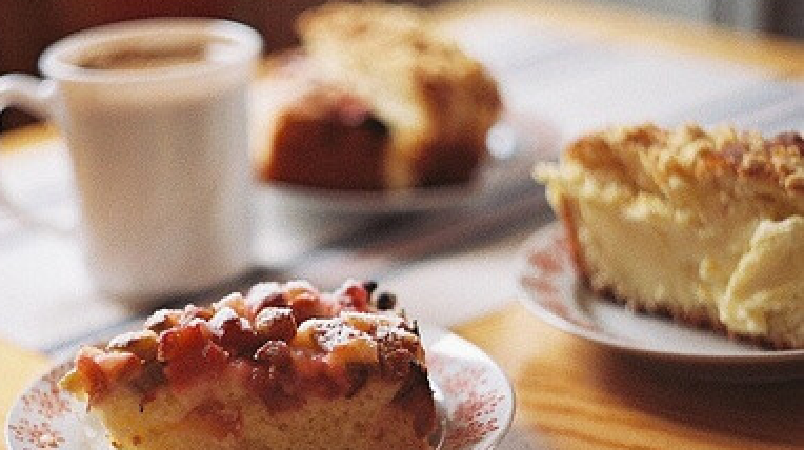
Taking depth into account, the white ceramic mug at <144, 148> and the crumb-topped cake slice at <266, 387> are twenty centimetres apart.
Comparing the white ceramic mug at <144, 148> and the crumb-topped cake slice at <266, 387>, the more distant object is the white ceramic mug.
The camera's distance to the spot at <708, 446> comes out to seventy-four centimetres.
The range from the camera to the spot at <596, 266> is eighty-four centimetres.
The camera sees the spot at <788, 299> at a depth of seventy-six centimetres.
The depth of the spot at <624, 53> is one hundred eighteen centimetres.
In the real scene, the spot at <708, 446> and the spot at <788, 299> are separated by six centimetres, point to point.
